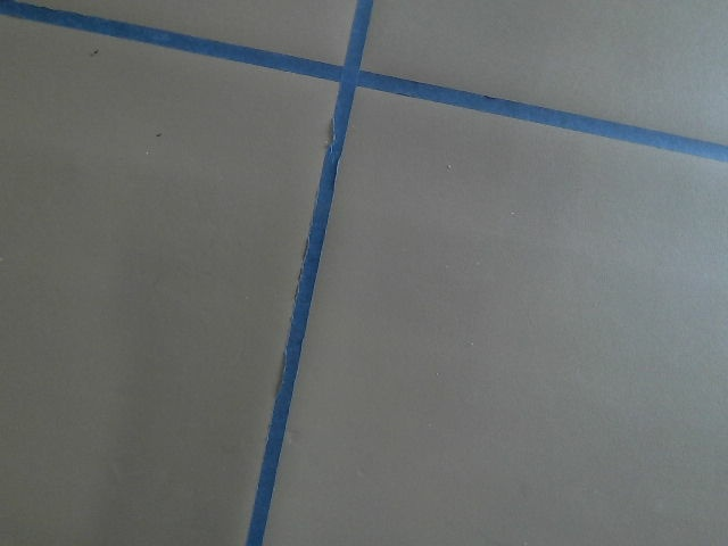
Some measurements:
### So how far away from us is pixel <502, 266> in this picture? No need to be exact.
33 cm

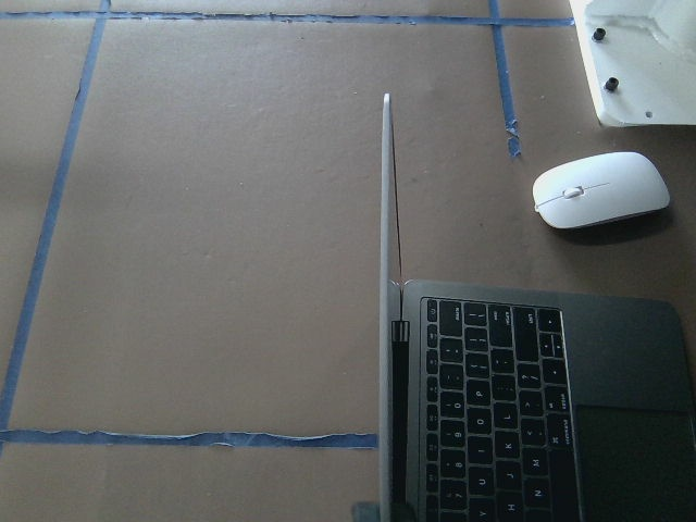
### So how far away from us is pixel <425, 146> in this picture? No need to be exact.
45 cm

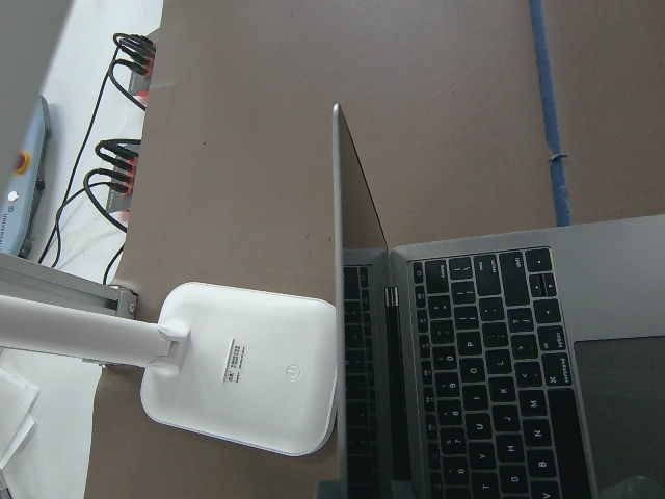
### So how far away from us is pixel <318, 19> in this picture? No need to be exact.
50 cm

